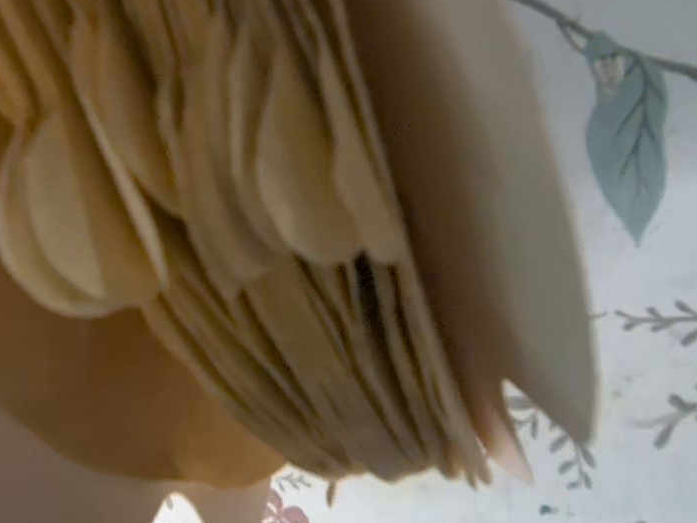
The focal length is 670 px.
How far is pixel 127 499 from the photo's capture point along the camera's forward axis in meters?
0.088

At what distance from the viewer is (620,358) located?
160 millimetres

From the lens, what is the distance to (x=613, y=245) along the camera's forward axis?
0.506 feet

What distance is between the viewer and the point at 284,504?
17.1 cm

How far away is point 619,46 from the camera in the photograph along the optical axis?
0.476 feet

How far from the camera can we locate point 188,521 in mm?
174

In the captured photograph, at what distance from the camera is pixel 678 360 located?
0.159 metres

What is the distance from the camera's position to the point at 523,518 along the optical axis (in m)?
0.169
